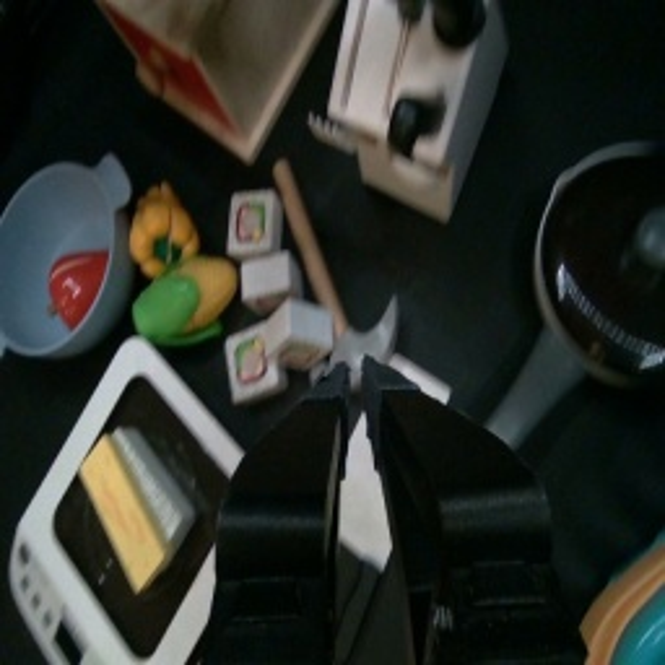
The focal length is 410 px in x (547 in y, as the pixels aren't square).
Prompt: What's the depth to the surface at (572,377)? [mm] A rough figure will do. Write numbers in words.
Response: two hundred eighty millimetres

